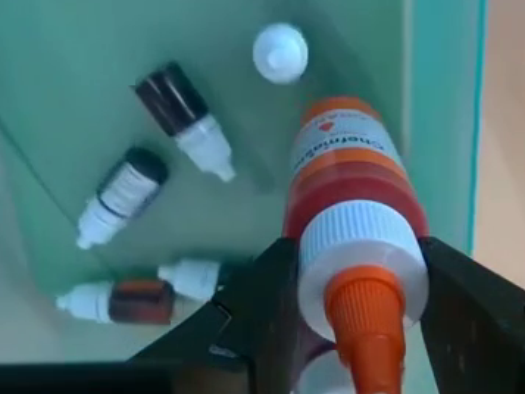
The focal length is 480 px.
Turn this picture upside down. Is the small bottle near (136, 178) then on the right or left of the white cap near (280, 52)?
right

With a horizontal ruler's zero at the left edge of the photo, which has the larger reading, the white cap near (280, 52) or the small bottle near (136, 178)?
the white cap

